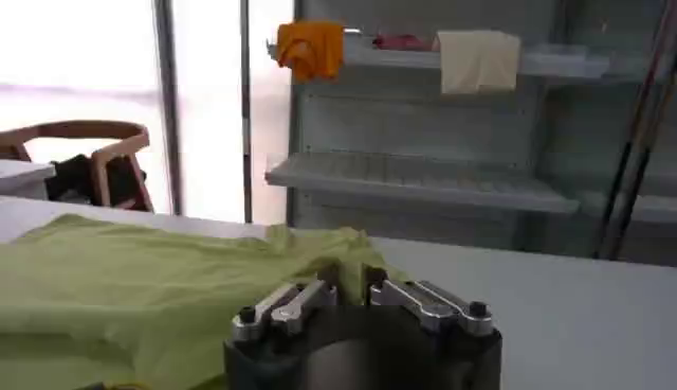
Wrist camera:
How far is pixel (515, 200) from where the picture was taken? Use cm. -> That's 98.5 centimetres.
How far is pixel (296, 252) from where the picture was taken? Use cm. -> That's 44.2 centimetres.
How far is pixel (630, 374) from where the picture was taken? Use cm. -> That's 28.0 centimetres.
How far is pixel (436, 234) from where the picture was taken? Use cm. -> That's 141.5 centimetres.
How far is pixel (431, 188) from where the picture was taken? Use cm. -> That's 101.7 centimetres.
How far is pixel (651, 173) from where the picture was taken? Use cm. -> That's 123.1 centimetres.
